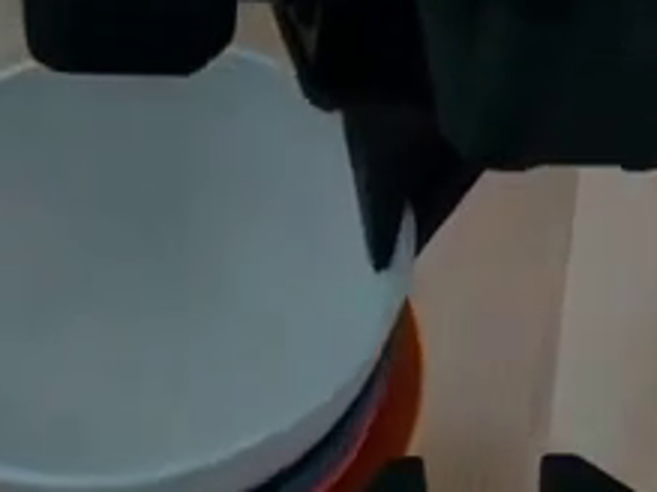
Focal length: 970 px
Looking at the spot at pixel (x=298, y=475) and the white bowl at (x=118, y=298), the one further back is the white bowl at (x=118, y=298).
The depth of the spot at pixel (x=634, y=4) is 16.0 cm.
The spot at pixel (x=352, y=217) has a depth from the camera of 28.6 cm.
